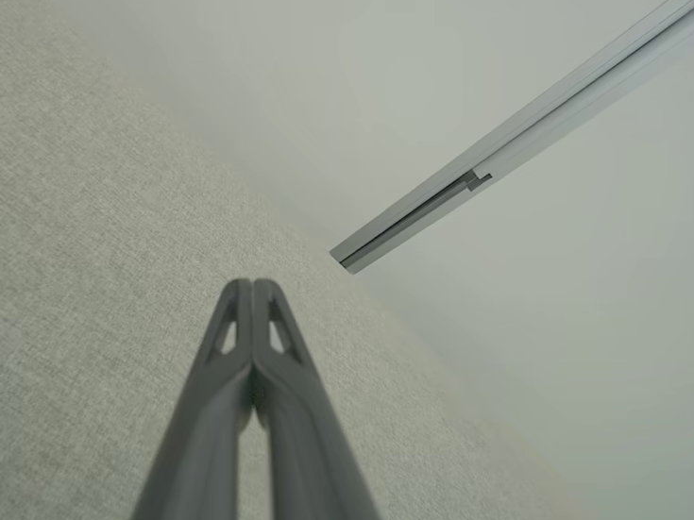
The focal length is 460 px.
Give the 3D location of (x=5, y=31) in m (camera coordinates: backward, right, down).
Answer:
(-0.256, -0.214, -0.146)

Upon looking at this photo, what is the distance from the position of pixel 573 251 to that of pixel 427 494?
1.915ft

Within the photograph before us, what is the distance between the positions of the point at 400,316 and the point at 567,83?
17.14 inches

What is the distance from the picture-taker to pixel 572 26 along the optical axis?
625mm

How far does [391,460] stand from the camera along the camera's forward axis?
1.001 feet

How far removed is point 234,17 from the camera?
59.7 centimetres

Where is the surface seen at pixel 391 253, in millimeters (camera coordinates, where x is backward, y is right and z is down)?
(-793, 72, -12)

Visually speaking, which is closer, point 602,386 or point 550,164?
point 550,164

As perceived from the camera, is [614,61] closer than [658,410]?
Yes

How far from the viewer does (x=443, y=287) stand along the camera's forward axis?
32.60 inches

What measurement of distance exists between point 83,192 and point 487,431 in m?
0.442

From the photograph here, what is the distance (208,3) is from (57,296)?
21.50 inches

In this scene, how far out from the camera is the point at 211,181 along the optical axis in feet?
1.140

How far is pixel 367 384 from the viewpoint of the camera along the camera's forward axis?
339mm

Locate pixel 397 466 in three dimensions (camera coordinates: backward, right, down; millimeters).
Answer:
(-307, 32, 134)

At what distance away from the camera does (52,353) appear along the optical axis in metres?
0.162

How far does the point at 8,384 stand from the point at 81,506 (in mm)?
50

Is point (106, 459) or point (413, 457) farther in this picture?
point (413, 457)

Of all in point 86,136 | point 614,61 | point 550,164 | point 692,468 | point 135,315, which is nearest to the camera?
point 135,315

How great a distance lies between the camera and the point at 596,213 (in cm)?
75.6

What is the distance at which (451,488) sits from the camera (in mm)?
348

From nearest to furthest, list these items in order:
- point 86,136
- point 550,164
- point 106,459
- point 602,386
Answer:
1. point 106,459
2. point 86,136
3. point 550,164
4. point 602,386

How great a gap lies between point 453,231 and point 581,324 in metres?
0.292
